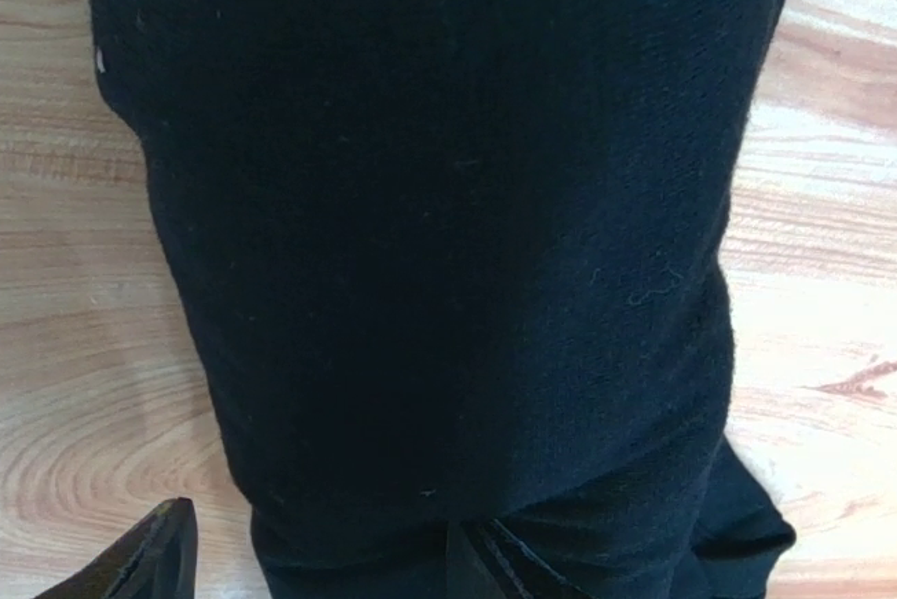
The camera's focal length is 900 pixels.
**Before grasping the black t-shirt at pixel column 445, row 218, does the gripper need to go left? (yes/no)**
No

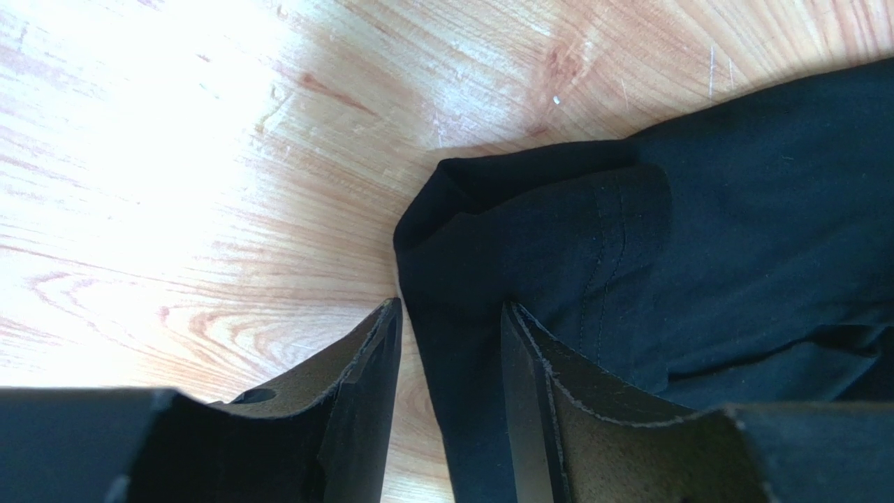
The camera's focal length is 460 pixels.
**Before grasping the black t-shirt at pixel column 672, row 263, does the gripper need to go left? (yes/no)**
No

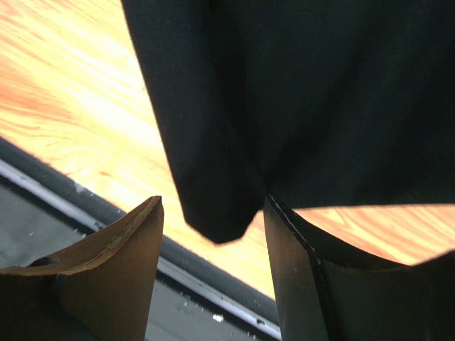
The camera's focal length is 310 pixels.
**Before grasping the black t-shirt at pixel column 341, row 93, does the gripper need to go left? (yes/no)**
No

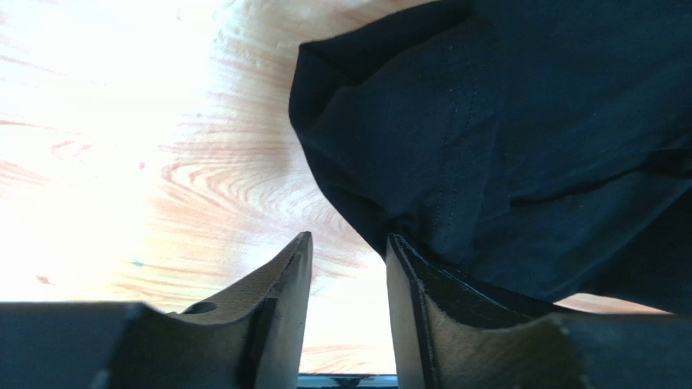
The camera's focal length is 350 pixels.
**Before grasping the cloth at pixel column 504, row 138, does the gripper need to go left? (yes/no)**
No

